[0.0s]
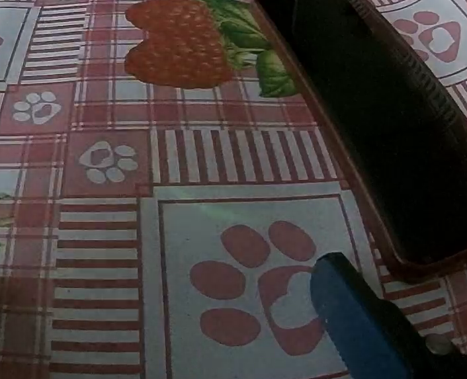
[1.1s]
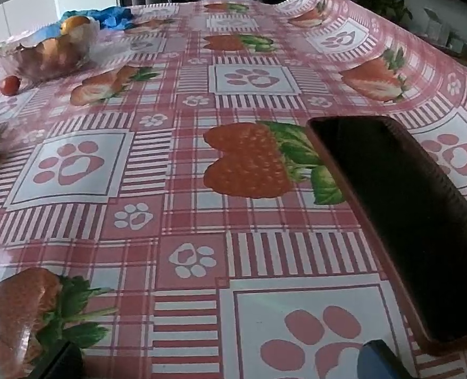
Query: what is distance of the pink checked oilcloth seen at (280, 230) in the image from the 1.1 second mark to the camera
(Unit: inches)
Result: 5.9 inches or so.
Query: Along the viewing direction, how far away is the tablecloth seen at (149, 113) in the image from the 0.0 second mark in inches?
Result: It's 5.9 inches away.
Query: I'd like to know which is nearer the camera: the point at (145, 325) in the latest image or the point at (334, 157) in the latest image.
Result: The point at (145, 325) in the latest image is closer to the camera.
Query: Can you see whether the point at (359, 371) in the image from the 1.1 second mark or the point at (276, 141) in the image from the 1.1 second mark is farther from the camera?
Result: the point at (276, 141) in the image from the 1.1 second mark
